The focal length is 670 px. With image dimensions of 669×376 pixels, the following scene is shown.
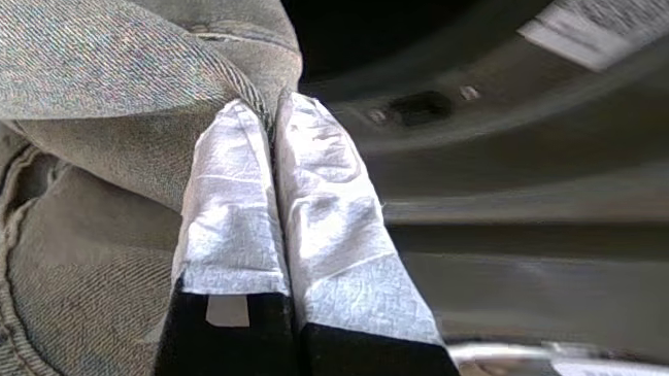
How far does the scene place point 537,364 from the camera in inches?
21.72

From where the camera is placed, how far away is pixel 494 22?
1.081 feet

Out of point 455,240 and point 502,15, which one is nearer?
point 502,15

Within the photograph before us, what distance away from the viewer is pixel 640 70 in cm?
29.8

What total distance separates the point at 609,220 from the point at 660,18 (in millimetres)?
155

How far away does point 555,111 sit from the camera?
1.119 ft

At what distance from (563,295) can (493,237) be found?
5.5 centimetres

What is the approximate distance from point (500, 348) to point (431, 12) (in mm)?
310

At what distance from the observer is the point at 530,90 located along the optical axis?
344 millimetres

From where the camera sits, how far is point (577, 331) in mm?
488

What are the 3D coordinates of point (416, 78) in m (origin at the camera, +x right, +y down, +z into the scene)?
(0.043, -0.061, 0.377)

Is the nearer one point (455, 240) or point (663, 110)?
point (663, 110)

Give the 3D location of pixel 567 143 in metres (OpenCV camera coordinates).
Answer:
(0.110, -0.023, 0.346)

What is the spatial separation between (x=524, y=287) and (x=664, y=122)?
0.202 meters

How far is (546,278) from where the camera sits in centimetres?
46.4

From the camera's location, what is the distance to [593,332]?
1.576 feet

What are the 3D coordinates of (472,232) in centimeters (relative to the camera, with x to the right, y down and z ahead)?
(9.2, 2.9, 48.6)

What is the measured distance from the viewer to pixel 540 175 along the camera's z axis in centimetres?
36.8

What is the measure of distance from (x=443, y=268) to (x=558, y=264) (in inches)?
3.46

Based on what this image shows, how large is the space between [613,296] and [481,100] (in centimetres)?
16.2
